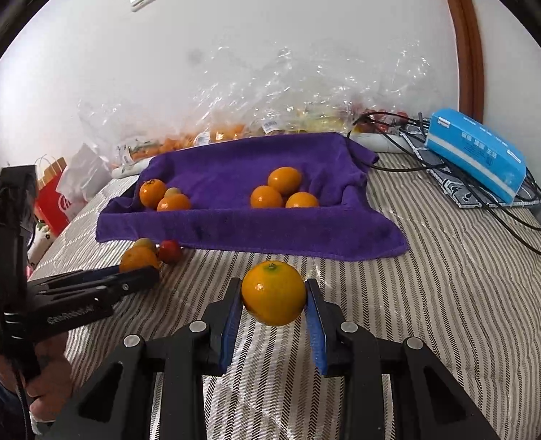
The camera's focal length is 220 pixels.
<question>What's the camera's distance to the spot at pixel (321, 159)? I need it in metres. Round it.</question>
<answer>0.31 metres</answer>
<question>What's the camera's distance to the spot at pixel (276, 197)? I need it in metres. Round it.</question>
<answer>0.21 metres</answer>
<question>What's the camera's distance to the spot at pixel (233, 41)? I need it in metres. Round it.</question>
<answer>0.38 metres</answer>
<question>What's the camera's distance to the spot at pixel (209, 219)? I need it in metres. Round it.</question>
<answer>0.20 metres</answer>
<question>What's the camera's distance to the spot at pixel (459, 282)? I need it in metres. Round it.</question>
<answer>0.13 metres</answer>
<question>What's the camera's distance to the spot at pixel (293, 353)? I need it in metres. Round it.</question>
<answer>0.12 metres</answer>
